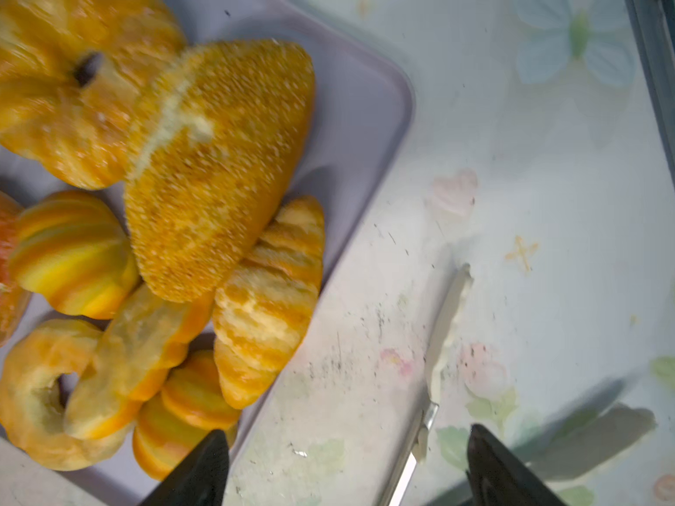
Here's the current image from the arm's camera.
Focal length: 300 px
The horizontal offset in the image from the tool tip to the speckled loaf at [224, 111] is 2.4 in to the left.
The gripper's vertical error to the tray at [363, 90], expressed in its own frame, is 4.1 in up.
Horizontally, the tray is offset from the gripper to the right.
Looking down the gripper's axis, the fingertips are behind the tray by 7.7 in.
In my own camera frame, to point at the speckled loaf at [224, 111] I have to go up.
Counting only the direction the gripper points, the speckled loaf at [224, 111] is ahead of the jaw tips by 4.5 in.
